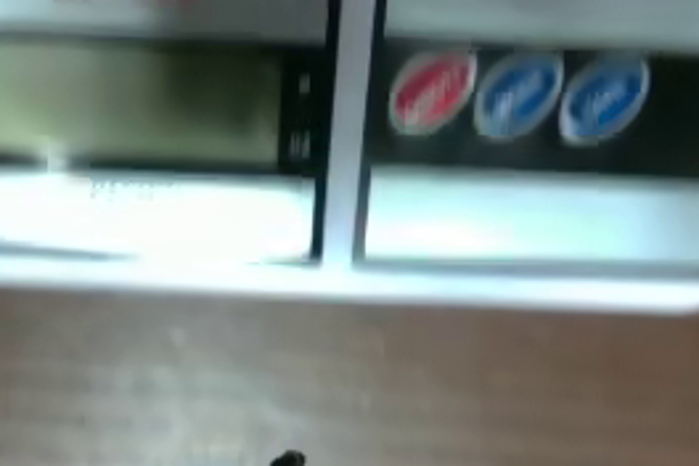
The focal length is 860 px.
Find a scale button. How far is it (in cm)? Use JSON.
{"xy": [605, 99], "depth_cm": 14.2}
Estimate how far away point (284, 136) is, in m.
0.144
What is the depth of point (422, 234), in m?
0.150
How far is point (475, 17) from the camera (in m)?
0.137
